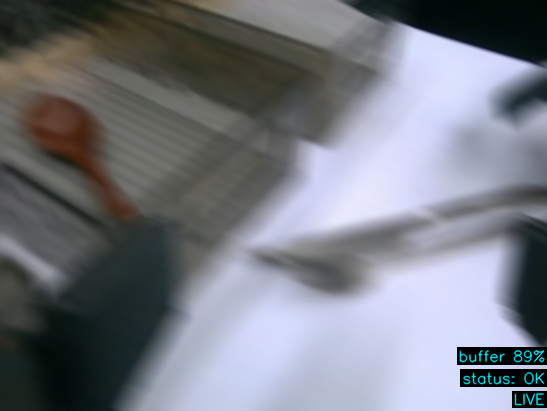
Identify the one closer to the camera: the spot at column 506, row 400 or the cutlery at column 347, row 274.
the spot at column 506, row 400
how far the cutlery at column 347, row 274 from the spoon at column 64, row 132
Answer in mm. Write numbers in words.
two hundred eleven millimetres
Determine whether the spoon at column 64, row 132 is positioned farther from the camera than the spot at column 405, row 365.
yes
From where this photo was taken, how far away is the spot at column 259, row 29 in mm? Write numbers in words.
two hundred eighty-two millimetres
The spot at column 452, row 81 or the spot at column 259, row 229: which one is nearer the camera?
the spot at column 259, row 229
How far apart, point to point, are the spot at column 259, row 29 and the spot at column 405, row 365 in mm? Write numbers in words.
two hundred thirty-one millimetres
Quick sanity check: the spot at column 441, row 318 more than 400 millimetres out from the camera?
no
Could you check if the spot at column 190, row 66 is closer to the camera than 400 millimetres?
yes
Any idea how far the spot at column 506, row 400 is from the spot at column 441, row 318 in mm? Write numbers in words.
forty-eight millimetres
